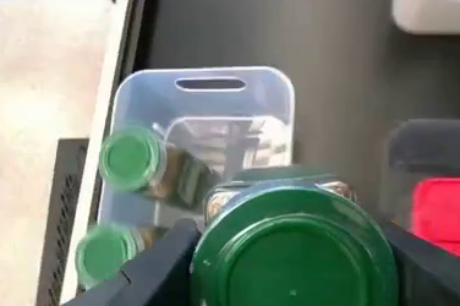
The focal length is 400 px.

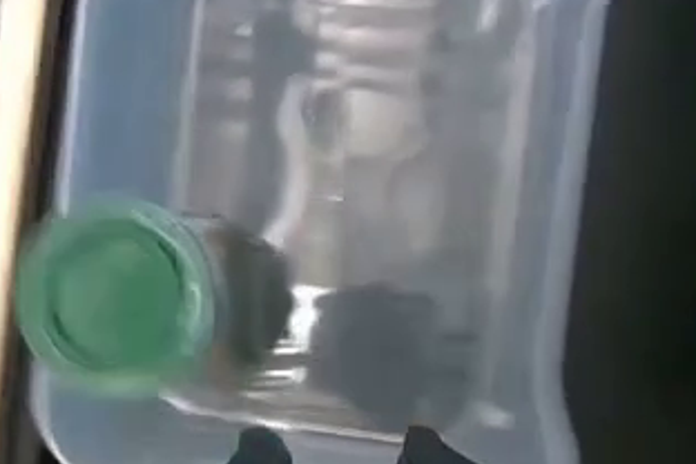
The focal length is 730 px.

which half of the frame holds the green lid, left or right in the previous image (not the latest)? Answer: Left.
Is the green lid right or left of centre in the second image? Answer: Left.
